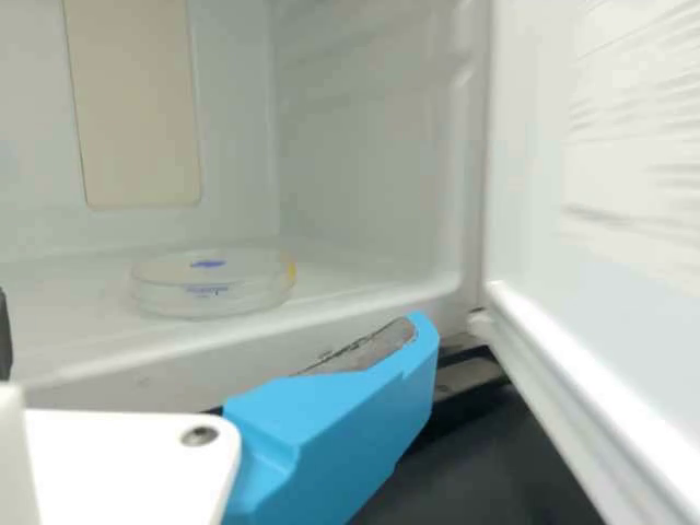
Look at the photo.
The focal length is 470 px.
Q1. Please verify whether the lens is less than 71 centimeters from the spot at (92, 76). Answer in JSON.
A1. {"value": true}

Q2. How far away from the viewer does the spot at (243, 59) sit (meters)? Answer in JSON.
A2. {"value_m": 0.479}

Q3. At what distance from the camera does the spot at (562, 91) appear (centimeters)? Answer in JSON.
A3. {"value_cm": 18.7}

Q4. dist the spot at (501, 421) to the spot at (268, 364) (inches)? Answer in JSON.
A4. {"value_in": 5.5}

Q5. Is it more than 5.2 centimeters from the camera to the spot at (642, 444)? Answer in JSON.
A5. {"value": true}

